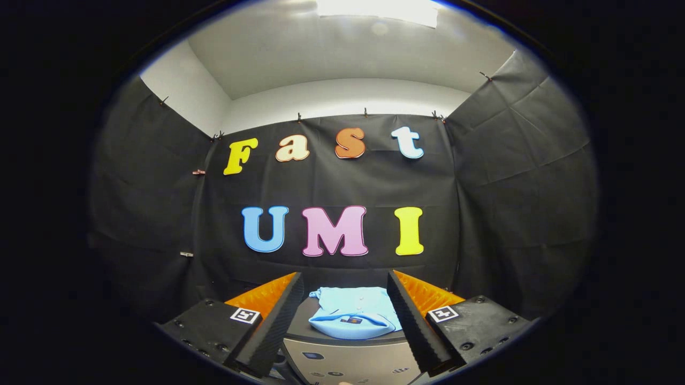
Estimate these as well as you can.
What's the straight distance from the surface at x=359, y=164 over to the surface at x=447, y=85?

My estimate is 2181 millimeters.

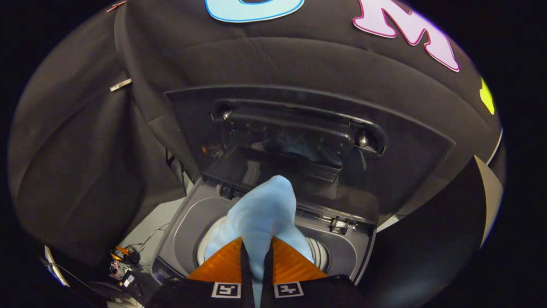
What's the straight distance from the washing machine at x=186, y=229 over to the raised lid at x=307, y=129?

My estimate is 321 millimeters.

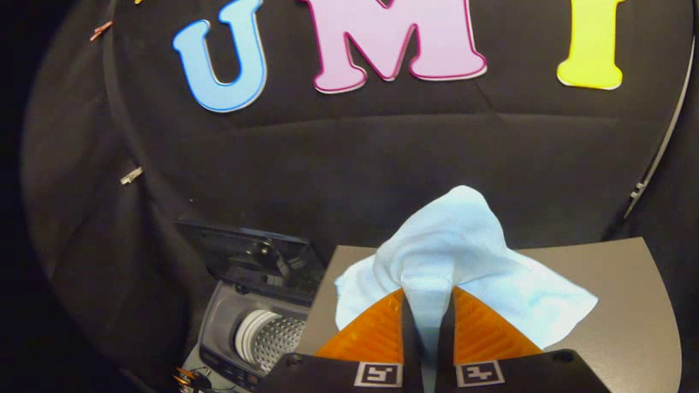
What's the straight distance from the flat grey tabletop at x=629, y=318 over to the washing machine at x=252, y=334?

My estimate is 726 millimeters.

